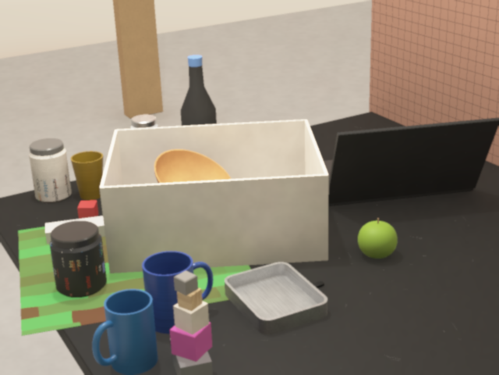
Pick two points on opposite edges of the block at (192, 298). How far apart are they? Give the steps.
True span ≈ 3.3 cm
Opposite edges: (178, 300), (201, 298)
Apparent span = √((201 − 178)² + (300 − 298)²) = 23 px
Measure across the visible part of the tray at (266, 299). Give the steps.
True span ≈ 13.5 cm
Opposite edges: (238, 308), (315, 286)
Apparent span = √((315 − 238)² + (308 − 286)²) = 80 px
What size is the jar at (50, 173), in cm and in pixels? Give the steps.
True span ≈ 13.9 cm
Opposite edges: (45, 138), (54, 202)
Apparent span = √((54 − 45)² + (202 − 138)²) = 65 px
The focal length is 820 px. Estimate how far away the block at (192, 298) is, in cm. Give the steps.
Distance from the camera = focal length × true span / apparent span = 820 × 3.3 / 23 = 117.7 cm
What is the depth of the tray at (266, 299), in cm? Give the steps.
Distance from the camera = focal length × true span / apparent span = 820 × 13.5 / 80 = 138.4 cm
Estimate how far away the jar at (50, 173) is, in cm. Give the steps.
Distance from the camera = focal length × true span / apparent span = 820 × 13.9 / 65 = 175.4 cm
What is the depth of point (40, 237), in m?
1.627
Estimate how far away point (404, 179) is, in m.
1.692
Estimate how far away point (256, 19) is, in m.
6.588
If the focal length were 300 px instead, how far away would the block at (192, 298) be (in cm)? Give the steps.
Distance from the camera = focal length × true span / apparent span = 300 × 3.3 / 23 = 43.0 cm
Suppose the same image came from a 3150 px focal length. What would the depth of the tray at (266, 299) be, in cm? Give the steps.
Distance from the camera = focal length × true span / apparent span = 3150 × 13.5 / 80 = 531.6 cm
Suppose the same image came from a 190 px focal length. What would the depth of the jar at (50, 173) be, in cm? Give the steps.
Distance from the camera = focal length × true span / apparent span = 190 × 13.9 / 65 = 40.6 cm
